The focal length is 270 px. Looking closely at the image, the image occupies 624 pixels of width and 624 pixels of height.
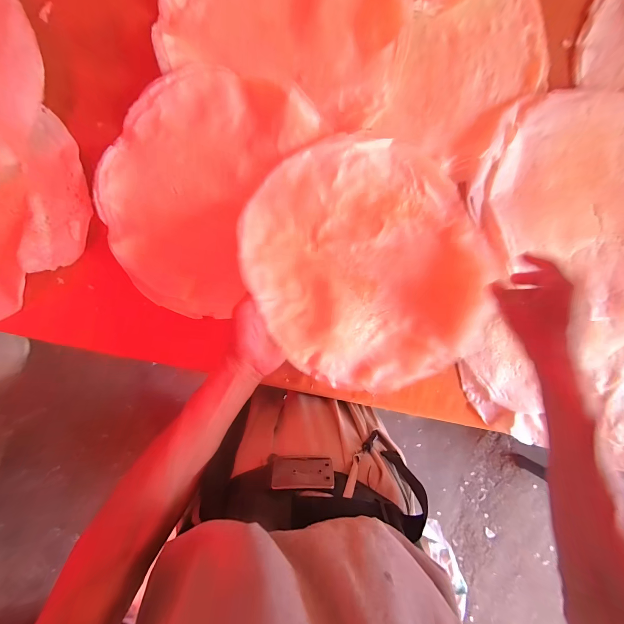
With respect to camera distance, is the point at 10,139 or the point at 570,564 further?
the point at 10,139

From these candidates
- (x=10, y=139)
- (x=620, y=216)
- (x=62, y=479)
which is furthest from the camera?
(x=62, y=479)

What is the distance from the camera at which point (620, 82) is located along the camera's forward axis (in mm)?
475

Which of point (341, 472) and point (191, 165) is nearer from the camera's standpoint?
point (341, 472)

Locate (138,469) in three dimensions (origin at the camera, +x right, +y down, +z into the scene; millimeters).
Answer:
(-181, 165, 280)

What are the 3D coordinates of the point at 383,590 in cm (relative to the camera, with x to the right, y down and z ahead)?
(5.1, 19.9, 19.1)

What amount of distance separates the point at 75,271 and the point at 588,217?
852 millimetres

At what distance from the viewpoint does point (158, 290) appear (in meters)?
0.396

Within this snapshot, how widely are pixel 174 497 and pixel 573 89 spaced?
836 mm

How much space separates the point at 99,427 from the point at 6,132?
122.6 cm

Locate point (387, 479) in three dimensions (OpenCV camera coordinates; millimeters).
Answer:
(94, 207, 330)

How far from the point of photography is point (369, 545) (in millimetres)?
222

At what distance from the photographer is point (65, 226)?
15.74 inches

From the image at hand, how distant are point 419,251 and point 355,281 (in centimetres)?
12.3

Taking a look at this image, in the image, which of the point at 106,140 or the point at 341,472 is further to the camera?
the point at 106,140

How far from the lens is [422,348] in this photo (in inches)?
16.09

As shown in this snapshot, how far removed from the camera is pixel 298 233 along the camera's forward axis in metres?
0.398

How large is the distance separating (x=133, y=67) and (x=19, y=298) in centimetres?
39.6

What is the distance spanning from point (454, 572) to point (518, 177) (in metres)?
1.102

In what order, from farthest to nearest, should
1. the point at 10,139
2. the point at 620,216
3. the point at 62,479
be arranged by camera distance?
the point at 62,479
the point at 620,216
the point at 10,139

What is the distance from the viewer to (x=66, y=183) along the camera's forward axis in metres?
0.396

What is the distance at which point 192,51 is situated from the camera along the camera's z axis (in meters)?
0.392

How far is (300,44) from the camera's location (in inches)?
16.52
